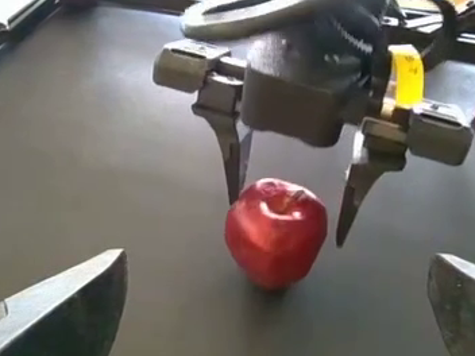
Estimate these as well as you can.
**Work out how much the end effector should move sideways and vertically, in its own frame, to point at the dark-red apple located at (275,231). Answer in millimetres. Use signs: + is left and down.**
(-16, 53)

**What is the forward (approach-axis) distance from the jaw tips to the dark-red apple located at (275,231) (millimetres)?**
147

